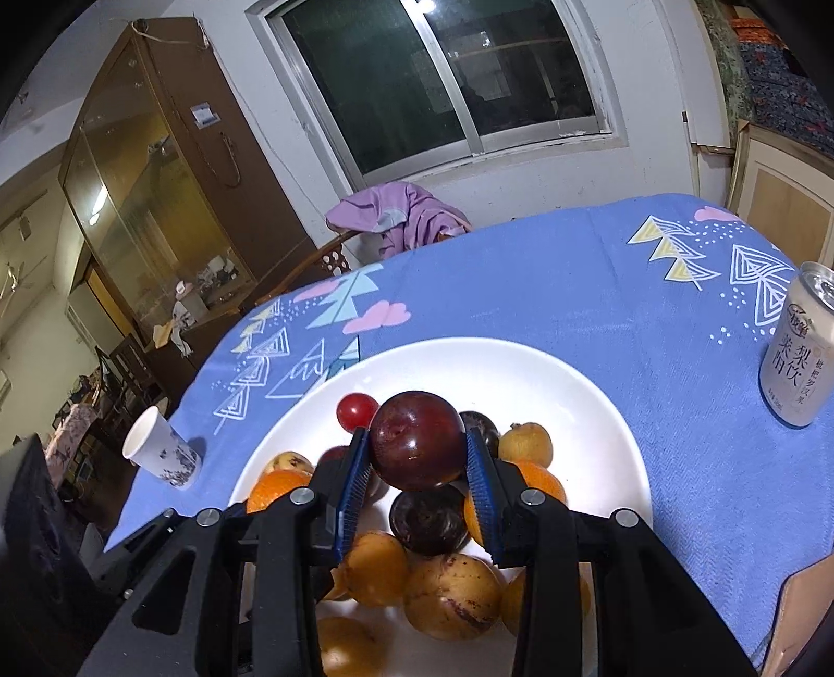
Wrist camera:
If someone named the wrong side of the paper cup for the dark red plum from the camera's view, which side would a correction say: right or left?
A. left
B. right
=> B. right
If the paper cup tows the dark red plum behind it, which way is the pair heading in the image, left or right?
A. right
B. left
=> B. left
